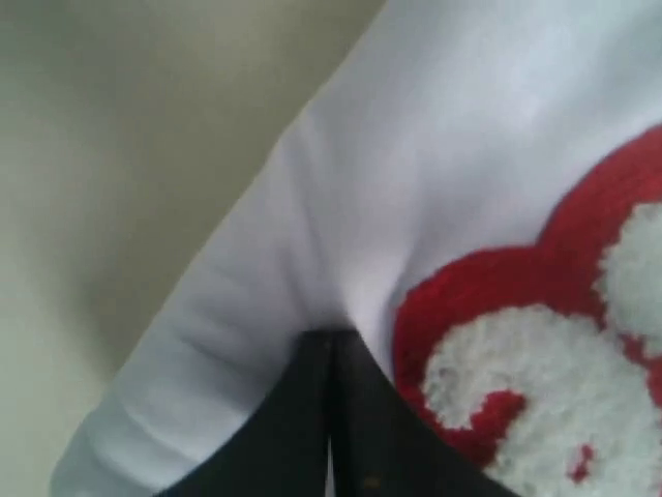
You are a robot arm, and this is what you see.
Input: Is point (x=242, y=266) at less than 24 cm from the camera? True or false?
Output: true
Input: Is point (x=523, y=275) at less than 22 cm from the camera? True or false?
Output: true
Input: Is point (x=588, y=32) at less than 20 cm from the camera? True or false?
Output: true
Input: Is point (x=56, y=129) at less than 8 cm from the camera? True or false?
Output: false
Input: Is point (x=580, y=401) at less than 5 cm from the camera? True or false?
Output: false
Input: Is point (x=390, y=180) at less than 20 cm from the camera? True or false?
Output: true
